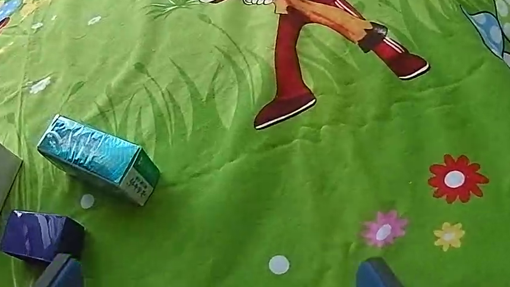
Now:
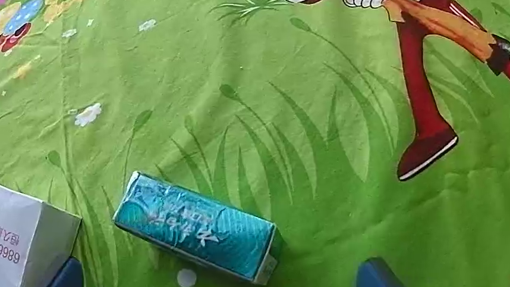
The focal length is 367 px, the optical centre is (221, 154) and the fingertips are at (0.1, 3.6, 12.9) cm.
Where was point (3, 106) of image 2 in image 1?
out of view
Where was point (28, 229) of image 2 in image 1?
out of view
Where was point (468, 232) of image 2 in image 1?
[316, 174]
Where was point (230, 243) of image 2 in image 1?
[107, 158]
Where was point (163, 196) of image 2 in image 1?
[72, 129]
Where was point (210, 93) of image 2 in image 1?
[127, 69]
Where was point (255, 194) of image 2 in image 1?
[145, 139]
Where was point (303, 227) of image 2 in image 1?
[176, 164]
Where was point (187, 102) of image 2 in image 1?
[110, 75]
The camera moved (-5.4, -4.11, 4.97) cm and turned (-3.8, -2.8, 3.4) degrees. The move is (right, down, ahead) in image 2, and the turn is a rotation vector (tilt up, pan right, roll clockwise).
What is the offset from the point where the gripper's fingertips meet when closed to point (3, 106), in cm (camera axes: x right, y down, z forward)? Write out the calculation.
Match in image 1: out of view, so can't triangulate
Depth ≈ 26.8 cm
Right of the camera ≈ -18.3 cm
Down from the camera ≈ -4.0 cm
Offset = (right, down, depth) - fingertips = (-18.3, -4.0, 26.8) - (0.1, 3.6, 12.9) = (-18.4, -7.6, 13.9) cm
Between the fingers? no
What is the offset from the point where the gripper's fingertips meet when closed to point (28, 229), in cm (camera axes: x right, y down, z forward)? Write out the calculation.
Match in image 1: out of view, so can't triangulate
Depth ≈ 16.8 cm
Right of the camera ≈ -10.0 cm
Down from the camera ≈ 3.9 cm
Offset = (right, down, depth) - fingertips = (-10.0, 3.9, 16.8) - (0.1, 3.6, 12.9) = (-10.1, 0.3, 3.9) cm
Between the fingers? no
